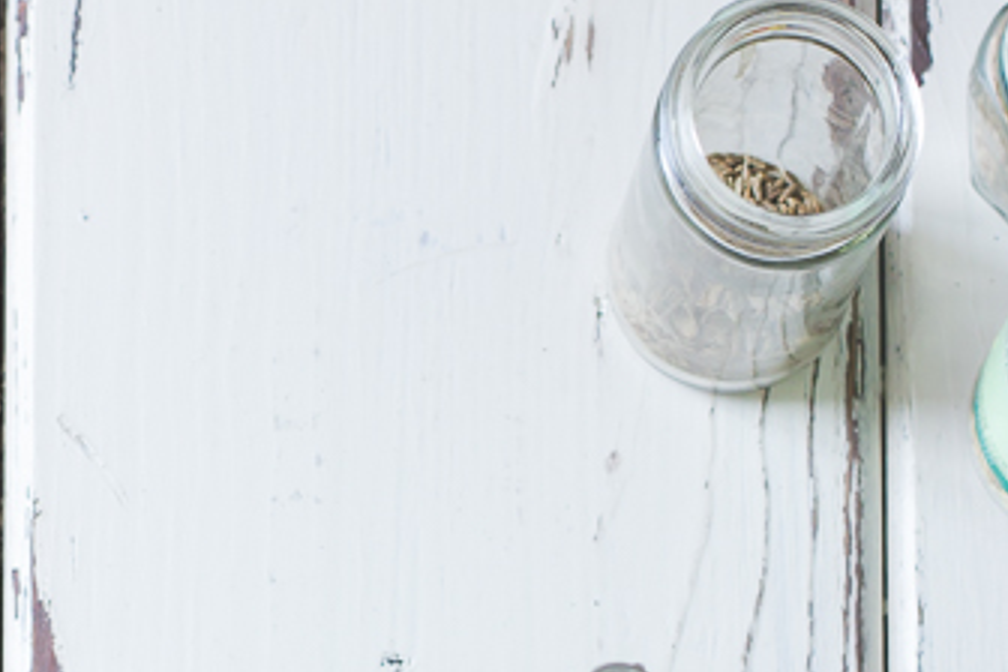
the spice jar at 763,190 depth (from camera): 65 centimetres
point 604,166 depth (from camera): 68 centimetres
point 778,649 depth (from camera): 66 centimetres
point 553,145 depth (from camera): 68 centimetres
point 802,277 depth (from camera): 63 centimetres
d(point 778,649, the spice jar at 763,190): 9 centimetres
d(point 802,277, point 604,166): 7 centimetres
